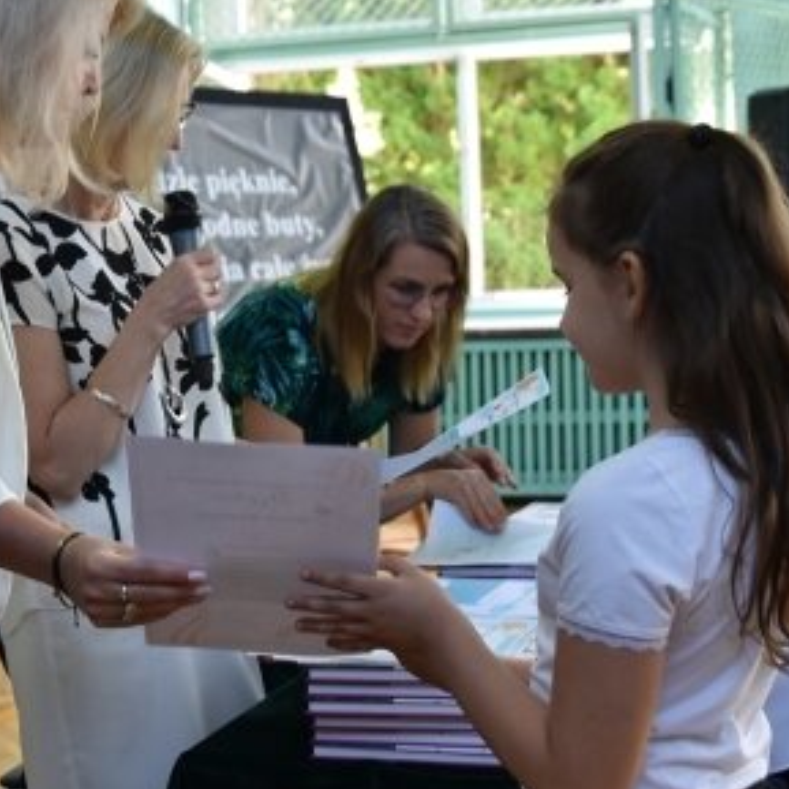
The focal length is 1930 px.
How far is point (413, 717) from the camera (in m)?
2.150
